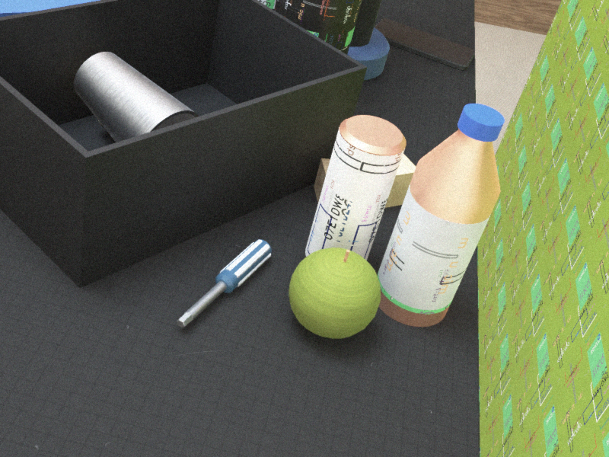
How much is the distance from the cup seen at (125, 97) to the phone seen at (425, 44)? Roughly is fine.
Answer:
561 mm
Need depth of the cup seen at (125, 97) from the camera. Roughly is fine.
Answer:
626 mm
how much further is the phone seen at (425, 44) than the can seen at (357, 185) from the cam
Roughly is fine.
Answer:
471 mm
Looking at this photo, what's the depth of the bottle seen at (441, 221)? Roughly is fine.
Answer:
573 mm
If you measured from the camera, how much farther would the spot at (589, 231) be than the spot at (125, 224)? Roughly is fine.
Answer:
662 mm
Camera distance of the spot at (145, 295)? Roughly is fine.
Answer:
601 mm
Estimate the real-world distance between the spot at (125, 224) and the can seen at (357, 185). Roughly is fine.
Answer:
178 mm
